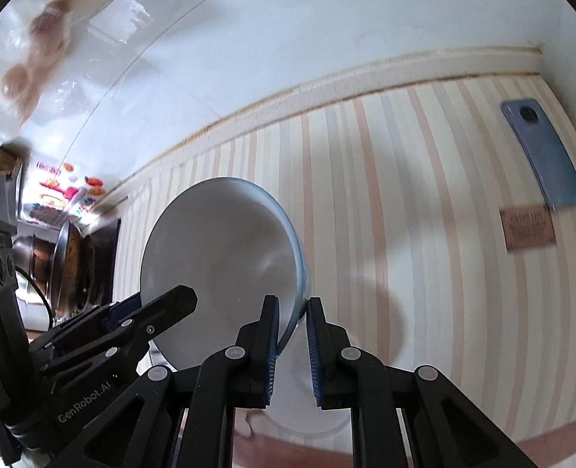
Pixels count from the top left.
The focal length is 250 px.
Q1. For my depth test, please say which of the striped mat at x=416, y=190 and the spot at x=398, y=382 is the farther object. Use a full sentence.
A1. Given the striped mat at x=416, y=190 and the spot at x=398, y=382, the farther one from the lens is the striped mat at x=416, y=190.

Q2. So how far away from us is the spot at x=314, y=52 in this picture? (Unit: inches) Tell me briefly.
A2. The depth of the spot at x=314, y=52 is 10.4 inches.

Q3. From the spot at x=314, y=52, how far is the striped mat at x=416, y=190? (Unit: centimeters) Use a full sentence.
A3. Taking depth into account, the spot at x=314, y=52 and the striped mat at x=416, y=190 are 21.7 centimeters apart.

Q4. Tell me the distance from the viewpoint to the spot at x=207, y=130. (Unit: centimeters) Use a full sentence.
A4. Looking through the camera, the spot at x=207, y=130 is about 40.8 centimeters away.

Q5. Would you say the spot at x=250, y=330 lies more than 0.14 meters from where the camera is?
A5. no

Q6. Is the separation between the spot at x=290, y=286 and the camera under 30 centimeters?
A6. yes

